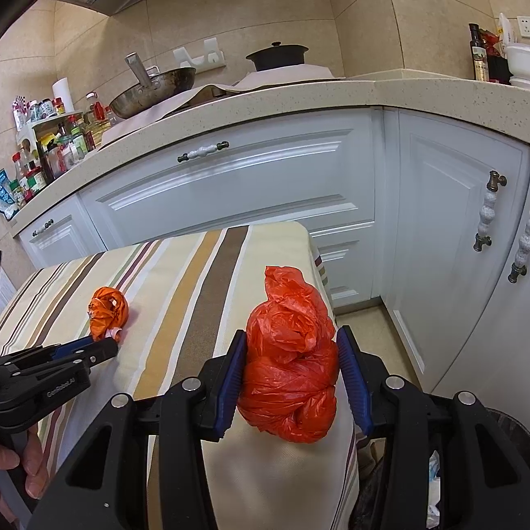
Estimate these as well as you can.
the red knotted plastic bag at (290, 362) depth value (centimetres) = 10.0
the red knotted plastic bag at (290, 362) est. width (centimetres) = 4.1
